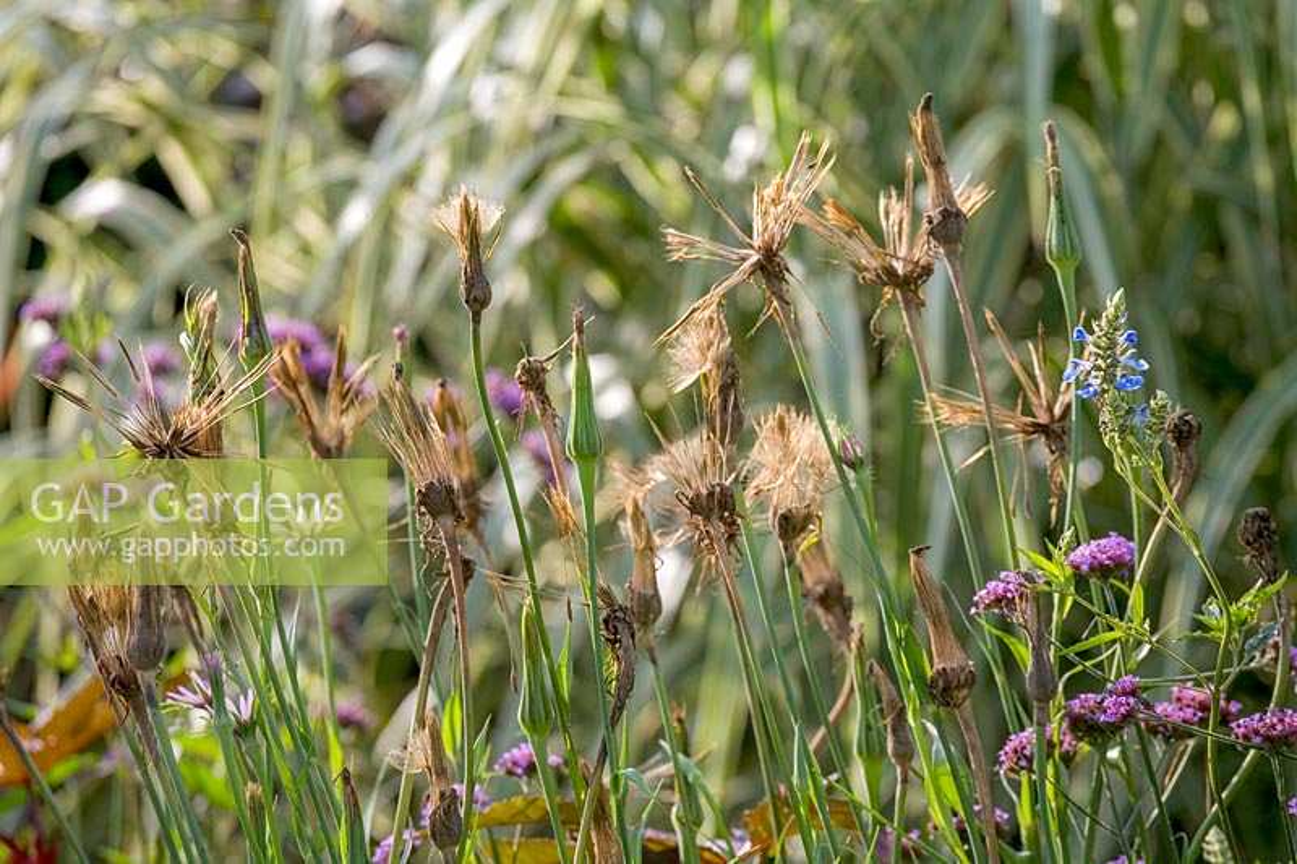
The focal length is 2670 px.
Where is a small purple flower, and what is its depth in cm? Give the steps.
Position in the image: (206, 702)
Edges: (171, 691), (255, 714)
Size in the image = sqrt((255 - 171)^2 + (714 - 691)^2) = 87 px
Actual size ≈ 2.9 cm
Distance = focal length * actual size / size in the image = 2670 * 2.9 / 87 = 89.0 cm
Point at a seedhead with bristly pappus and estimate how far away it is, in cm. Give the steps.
Position in the image: (162, 419)
Edges: (38, 380), (250, 404)
Size in the image = sqrt((250 - 38)^2 + (404 - 380)^2) = 213 px
Actual size ≈ 6.4 cm
Distance = focal length * actual size / size in the image = 2670 * 6.4 / 213 = 80.2 cm
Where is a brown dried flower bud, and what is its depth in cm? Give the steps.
Position in the image: (941, 639)
Edges: (916, 547), (958, 705)
Size in the image = sqrt((958 - 916)^2 + (705 - 547)^2) = 163 px
Actual size ≈ 4.8 cm
Distance = focal length * actual size / size in the image = 2670 * 4.8 / 163 = 78.6 cm
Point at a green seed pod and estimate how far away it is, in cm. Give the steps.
Position in the image: (582, 401)
Edges: (577, 310), (586, 461)
Size in the image = sqrt((586 - 577)^2 + (461 - 310)^2) = 151 px
Actual size ≈ 4.5 cm
Distance = focal length * actual size / size in the image = 2670 * 4.5 / 151 = 79.6 cm
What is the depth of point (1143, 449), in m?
0.776
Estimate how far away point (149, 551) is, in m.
0.810
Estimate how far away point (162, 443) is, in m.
0.793
